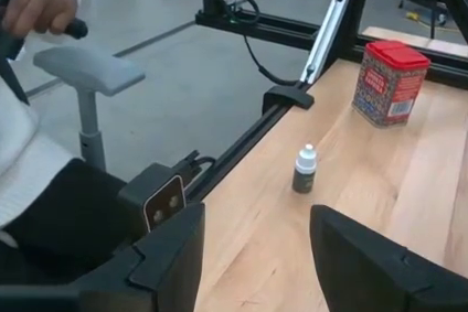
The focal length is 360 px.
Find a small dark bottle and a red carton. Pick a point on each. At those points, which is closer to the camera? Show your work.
Small dark bottle: pixel (305, 170), depth ≈ 31.7 cm
Red carton: pixel (391, 84), depth ≈ 38.6 cm
Compare the depths: 31.7 < 38.6
Closer: small dark bottle
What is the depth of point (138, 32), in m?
2.698
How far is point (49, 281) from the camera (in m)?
0.537
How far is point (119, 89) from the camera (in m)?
0.606
